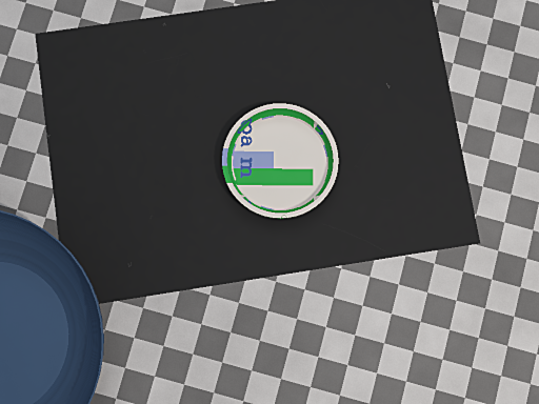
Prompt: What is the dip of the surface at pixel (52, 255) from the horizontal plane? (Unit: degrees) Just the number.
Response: 44

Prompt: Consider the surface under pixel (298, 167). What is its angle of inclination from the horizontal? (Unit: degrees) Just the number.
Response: 0

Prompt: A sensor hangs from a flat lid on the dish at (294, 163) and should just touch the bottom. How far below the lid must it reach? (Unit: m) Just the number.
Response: 0.011

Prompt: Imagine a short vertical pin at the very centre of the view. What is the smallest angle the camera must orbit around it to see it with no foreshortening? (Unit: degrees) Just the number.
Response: 83

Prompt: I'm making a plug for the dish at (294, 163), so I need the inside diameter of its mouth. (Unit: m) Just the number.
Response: 0.086

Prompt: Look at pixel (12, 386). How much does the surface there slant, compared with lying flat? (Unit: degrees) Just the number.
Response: 0

